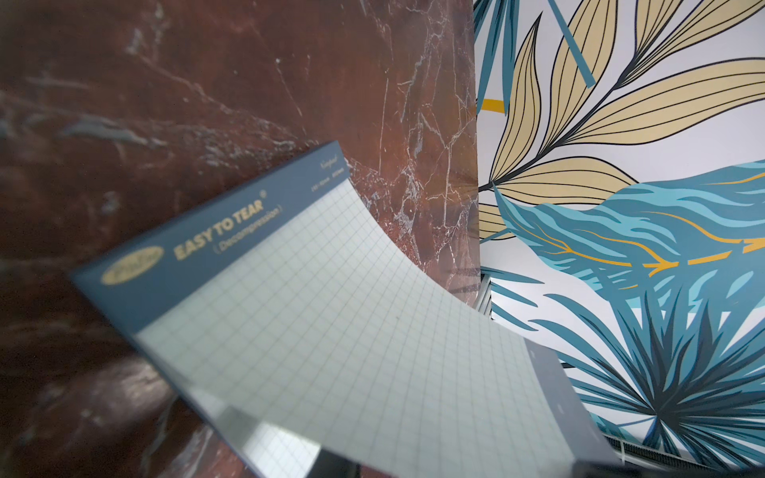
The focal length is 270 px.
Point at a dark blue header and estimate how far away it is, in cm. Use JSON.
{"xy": [155, 269], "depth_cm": 6.6}
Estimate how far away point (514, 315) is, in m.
0.528
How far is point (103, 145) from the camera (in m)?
0.067
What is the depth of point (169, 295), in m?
0.068
